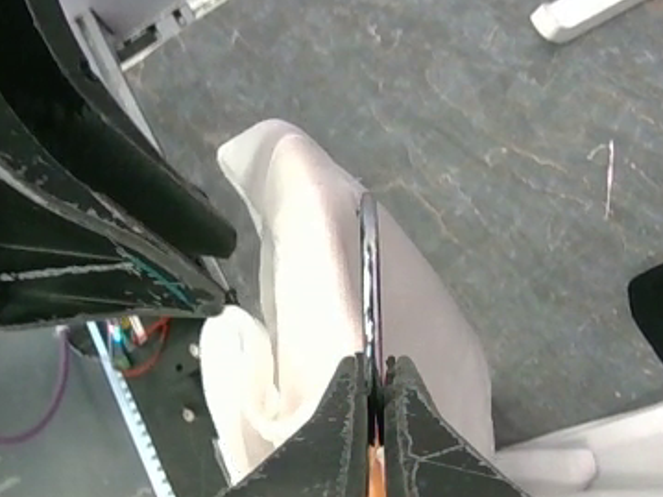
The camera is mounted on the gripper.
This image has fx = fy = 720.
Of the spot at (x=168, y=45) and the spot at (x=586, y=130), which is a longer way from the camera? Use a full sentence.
Checking the spot at (x=168, y=45) against the spot at (x=586, y=130), the farther from the camera turns out to be the spot at (x=168, y=45).
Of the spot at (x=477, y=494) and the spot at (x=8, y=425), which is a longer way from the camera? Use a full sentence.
Checking the spot at (x=477, y=494) against the spot at (x=8, y=425), the farther from the camera turns out to be the spot at (x=8, y=425).
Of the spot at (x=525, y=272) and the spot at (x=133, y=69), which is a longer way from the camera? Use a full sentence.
Checking the spot at (x=525, y=272) against the spot at (x=133, y=69), the farther from the camera turns out to be the spot at (x=133, y=69).
